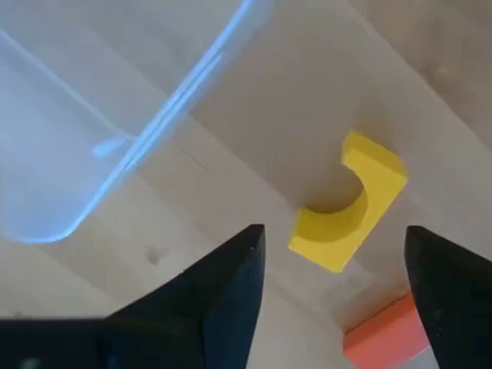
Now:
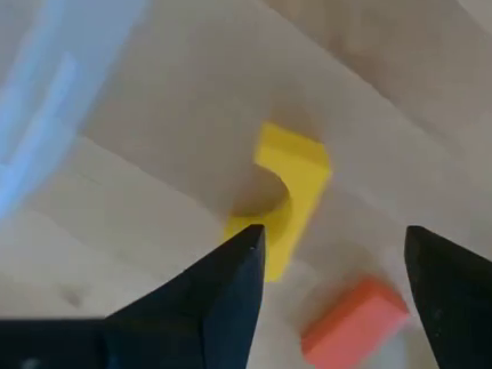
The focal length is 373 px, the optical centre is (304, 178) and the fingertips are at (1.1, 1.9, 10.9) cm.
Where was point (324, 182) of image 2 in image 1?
[400, 189]
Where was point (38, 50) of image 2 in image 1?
[176, 41]
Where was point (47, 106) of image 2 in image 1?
[174, 90]
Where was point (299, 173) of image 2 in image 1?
[379, 177]
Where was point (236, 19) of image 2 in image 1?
[340, 33]
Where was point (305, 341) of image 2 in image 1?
[347, 338]
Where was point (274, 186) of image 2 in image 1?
[353, 187]
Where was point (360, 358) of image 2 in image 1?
[397, 365]
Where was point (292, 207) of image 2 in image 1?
[367, 207]
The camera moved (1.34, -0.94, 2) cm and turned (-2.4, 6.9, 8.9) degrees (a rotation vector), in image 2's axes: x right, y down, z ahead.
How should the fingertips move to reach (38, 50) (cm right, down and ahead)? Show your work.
In image 1: (176, 41)
Lens distortion: small
Corrected for the turn = (176, 41) rotated by (2.4, -6.9, -8.9) degrees = (98, 42)
Parallax in x = 98 - 38 = 60 px
Pixels from centre = 98 - 304 = -206 px
Depth = (focal length * move right - pixels from centre * move ahead) / parallax = (373 * 1.34 - (-206) * 2) / 60 = (499.82 - (-412)) / 60 = 911.82 / 60 = 15.2 cm
Right of the camera ~ -11.0 cm
Down from the camera ~ -5.3 cm
From the fingertips = (right, down, depth) - fingertips = (-11.0, -5.3, 15.2) - (1.1, 1.9, 10.9) = (-12.1, -7.2, 4.3) cm
Between the fingers? no
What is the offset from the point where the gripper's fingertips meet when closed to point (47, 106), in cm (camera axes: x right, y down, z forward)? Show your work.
In image 1: (174, 90)
Lens distortion: small
Corrected for the turn = (174, 90) rotated by (2.4, -6.9, -8.9) degrees = (105, 94)
Parallax in x = 105 - 47 = 58 px
Pixels from centre = 105 - 304 = -199 px
Depth = (focal length * move right - pixels from centre * move ahead) / parallax = (373 * 1.34 - (-199) * 2) / 58 = (499.82 - (-398)) / 58 = 897.82 / 58 = 15.5 cm
Right of the camera = (x - centre x) * depth / focal length = (47 - 304) * 15.5 / 373 = -10.7 cm
Down from the camera = (y - centre y) * depth / focal length = (106 - 178) * 15.5 / 373 = -3.0 cm
From the fingertips = (right, down, depth) - fingertips = (-10.7, -3.0, 15.5) - (1.1, 1.9, 10.9) = (-11.8, -4.9, 4.6) cm
Between the fingers? no
